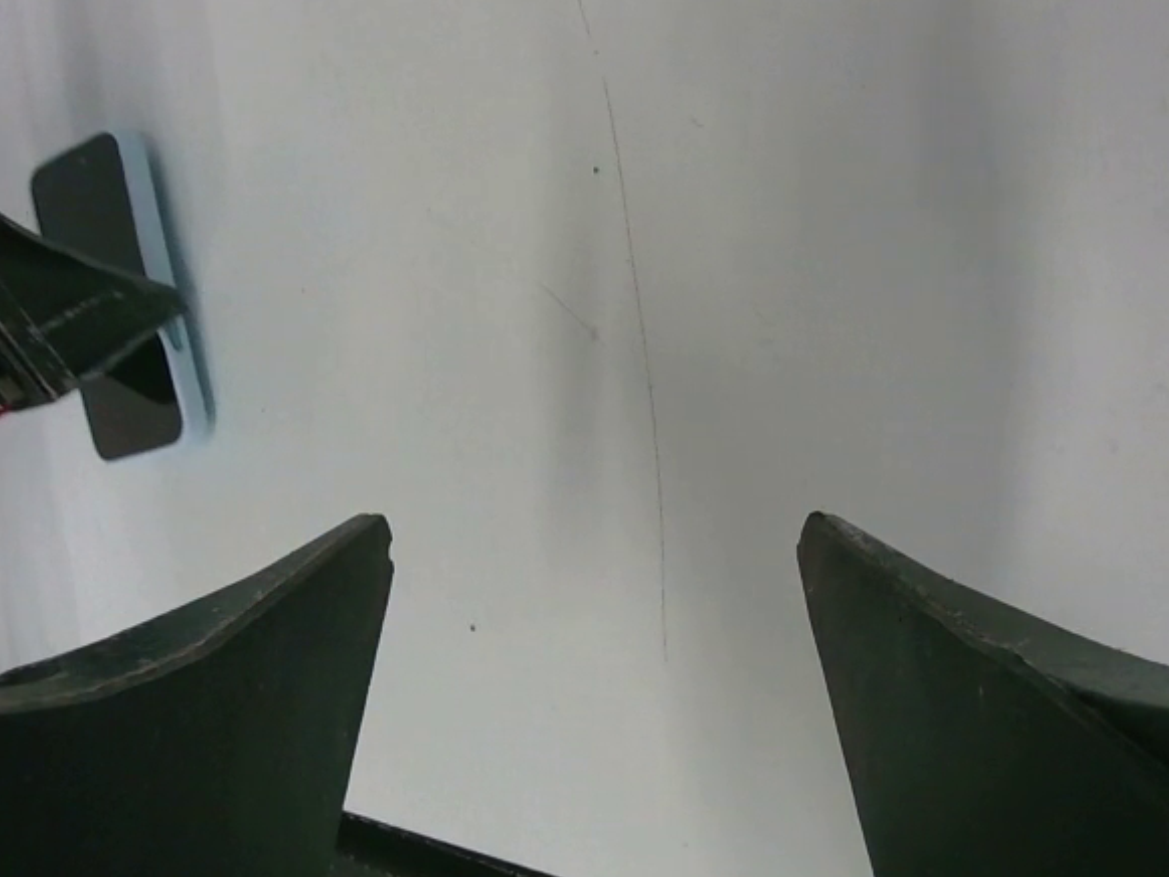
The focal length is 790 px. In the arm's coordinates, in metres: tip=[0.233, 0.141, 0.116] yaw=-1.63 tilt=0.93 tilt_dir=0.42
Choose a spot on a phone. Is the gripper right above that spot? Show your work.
Phone: at (93, 194)
Going straight down, the gripper lands at: (772, 455)
Offset right in the picture ≈ -0.332 m
Offset up in the picture ≈ 0.110 m
Picture right, in the arm's axes = (cos(yaw), sin(yaw)) = (cos(-1.63), sin(-1.63)) = (-0.059, -0.998)
Picture up, in the arm's axes = (-sin(yaw), cos(yaw)) = (0.998, -0.059)
Move = offset right · picture right + offset up · picture up = -0.332 · (-0.059, -0.998) + 0.110 · (0.998, -0.059) = (0.129, 0.325) m
Target = tip + move = (0.233, 0.141) + (0.129, 0.325) = (0.362, 0.466) m
Distance to move = √(0.129² + 0.325²) = 0.350 m
Lined up (within 0.02 m)? 0.350 ≥ 0.02, so no
